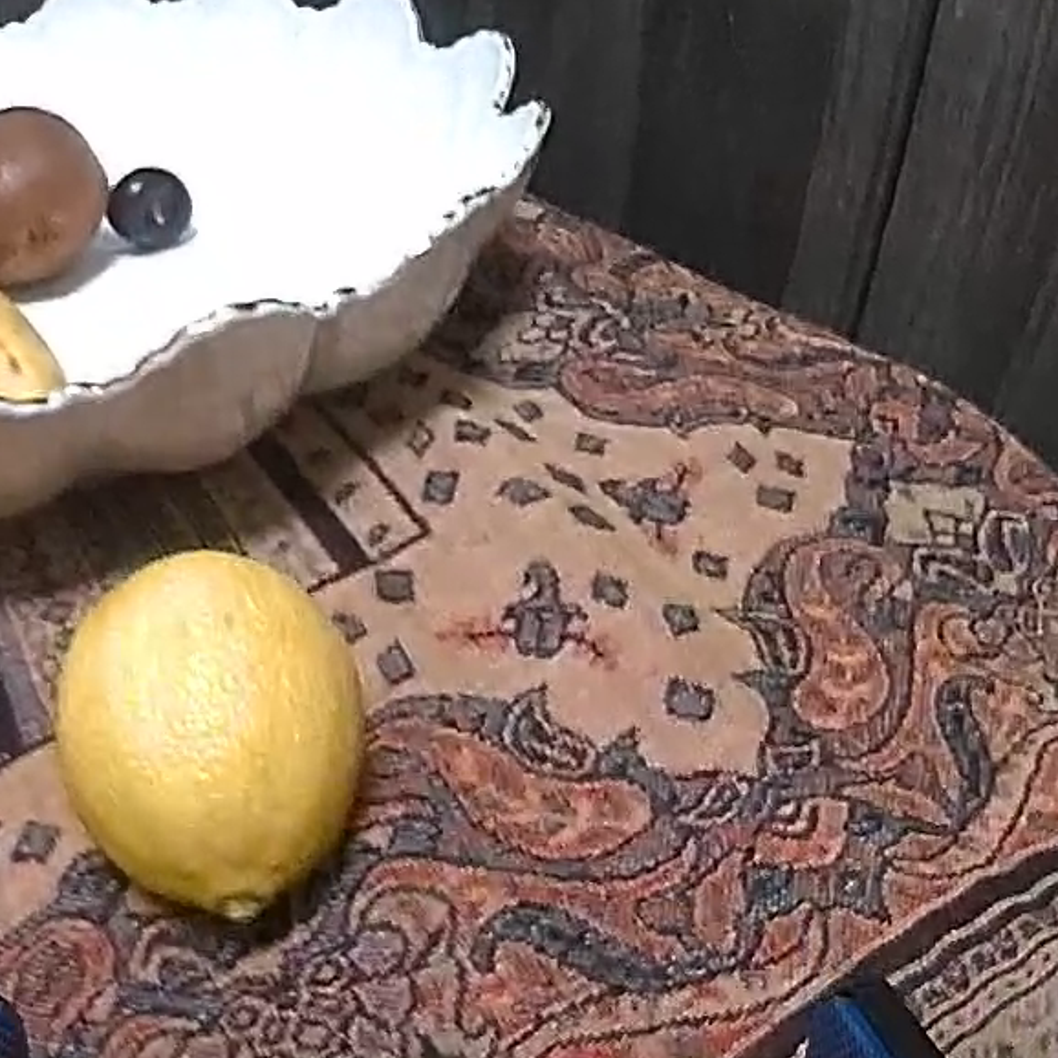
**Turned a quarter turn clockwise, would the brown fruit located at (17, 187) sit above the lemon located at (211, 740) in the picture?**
yes

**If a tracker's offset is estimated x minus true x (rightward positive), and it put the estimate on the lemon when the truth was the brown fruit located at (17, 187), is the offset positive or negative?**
positive

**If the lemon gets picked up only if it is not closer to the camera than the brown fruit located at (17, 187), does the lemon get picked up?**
no

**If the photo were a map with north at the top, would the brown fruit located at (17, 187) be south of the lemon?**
no

